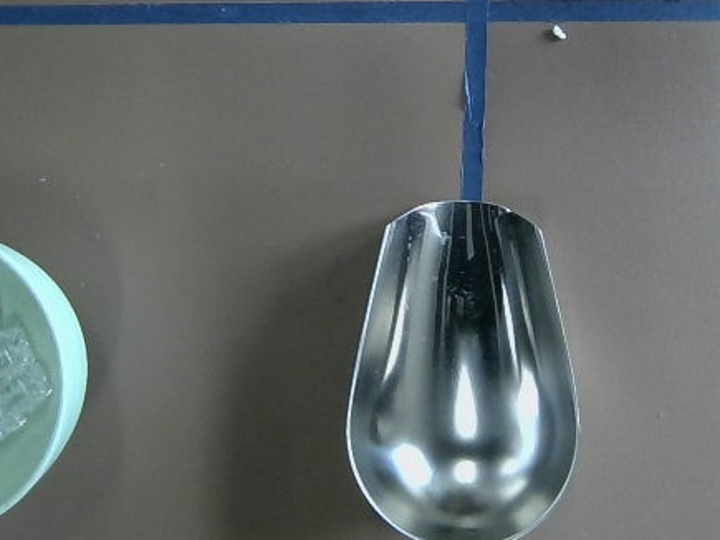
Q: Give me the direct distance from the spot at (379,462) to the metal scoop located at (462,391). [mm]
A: 47 mm
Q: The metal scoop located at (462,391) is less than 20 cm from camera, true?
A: no
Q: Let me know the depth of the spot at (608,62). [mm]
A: 345 mm
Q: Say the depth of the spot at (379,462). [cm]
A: 34.0 cm
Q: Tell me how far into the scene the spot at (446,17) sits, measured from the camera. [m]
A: 0.356 m
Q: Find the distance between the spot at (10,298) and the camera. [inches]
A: 15.6 in
